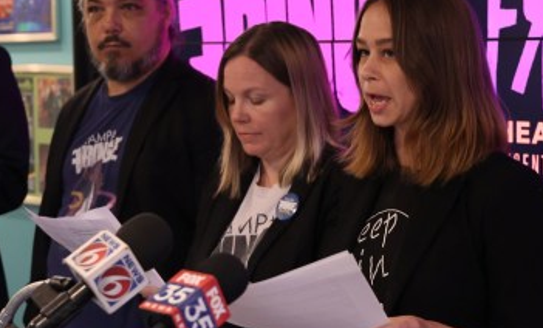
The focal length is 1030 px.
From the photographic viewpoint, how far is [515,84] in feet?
8.00

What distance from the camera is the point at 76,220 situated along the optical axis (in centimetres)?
198

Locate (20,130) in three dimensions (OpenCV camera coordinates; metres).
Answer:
(-0.69, -0.09, 2.81)

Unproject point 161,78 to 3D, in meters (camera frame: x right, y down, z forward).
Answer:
(-0.27, -0.21, 2.57)

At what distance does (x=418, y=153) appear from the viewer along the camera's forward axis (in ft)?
5.80

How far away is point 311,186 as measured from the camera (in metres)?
2.05

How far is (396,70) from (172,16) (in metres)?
1.10

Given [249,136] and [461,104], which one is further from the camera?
[249,136]

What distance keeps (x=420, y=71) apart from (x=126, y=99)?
1.05 m

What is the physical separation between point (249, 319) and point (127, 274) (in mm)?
483

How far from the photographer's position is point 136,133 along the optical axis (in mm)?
2486

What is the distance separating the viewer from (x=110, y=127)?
2577 mm

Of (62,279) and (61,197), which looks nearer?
(62,279)

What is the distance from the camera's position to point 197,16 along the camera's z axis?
3.11 m

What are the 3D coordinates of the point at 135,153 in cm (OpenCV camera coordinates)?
(-33, -2, 247)

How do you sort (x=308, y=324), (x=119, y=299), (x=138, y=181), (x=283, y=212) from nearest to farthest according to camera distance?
(x=119, y=299) → (x=308, y=324) → (x=283, y=212) → (x=138, y=181)

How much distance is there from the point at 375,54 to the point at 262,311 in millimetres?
525

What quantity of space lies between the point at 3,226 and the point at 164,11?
6.57 feet

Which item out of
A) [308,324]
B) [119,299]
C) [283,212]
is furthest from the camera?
[283,212]

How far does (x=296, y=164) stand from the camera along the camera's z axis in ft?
6.94

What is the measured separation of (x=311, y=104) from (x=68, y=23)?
6.60 feet

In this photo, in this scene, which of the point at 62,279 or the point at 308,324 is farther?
the point at 308,324

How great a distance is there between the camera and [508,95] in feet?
8.09
